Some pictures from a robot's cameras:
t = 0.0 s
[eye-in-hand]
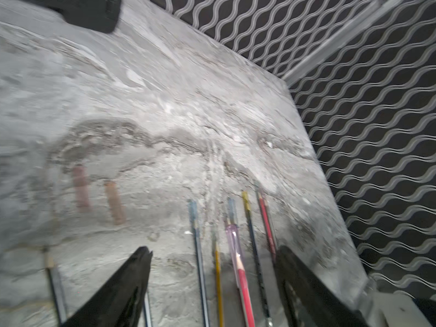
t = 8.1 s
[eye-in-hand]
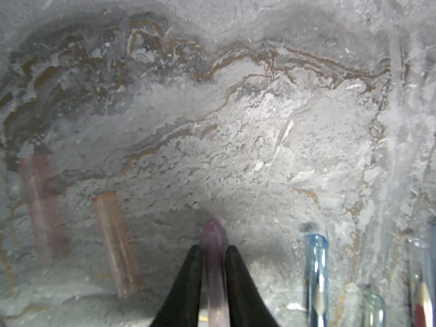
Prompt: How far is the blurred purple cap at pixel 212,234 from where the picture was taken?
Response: Approximately 3.8 inches.

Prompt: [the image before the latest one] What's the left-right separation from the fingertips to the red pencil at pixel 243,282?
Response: 1.7 inches to the right.

